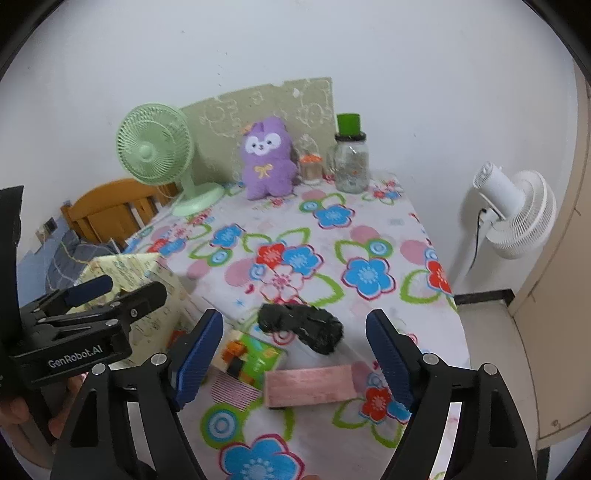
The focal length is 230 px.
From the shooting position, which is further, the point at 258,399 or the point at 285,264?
the point at 285,264

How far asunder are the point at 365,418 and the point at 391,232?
0.32 m

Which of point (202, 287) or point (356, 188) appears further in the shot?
point (356, 188)

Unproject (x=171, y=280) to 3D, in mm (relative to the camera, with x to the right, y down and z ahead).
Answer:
(-175, 39, 290)

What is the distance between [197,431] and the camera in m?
0.18

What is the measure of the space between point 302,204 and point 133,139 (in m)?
0.44

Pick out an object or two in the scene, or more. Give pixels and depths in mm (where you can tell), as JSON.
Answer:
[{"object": "green packet", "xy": [255, 355], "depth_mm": 228}, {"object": "white floor fan", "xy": [513, 213]}, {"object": "pink pack", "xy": [310, 383], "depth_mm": 203}]

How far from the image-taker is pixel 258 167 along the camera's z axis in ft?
1.71

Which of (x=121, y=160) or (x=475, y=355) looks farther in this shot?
(x=475, y=355)

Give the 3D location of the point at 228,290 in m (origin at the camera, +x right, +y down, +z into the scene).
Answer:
(-0.102, 0.059, 0.341)

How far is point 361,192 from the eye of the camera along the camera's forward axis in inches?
20.25

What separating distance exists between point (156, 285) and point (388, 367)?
15.3cm

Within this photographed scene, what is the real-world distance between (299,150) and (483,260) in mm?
922

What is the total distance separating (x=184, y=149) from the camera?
43.9 centimetres

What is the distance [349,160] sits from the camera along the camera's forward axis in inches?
18.40

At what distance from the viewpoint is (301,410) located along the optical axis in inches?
7.68

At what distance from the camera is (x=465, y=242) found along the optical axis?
2.330 feet

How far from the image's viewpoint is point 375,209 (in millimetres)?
455
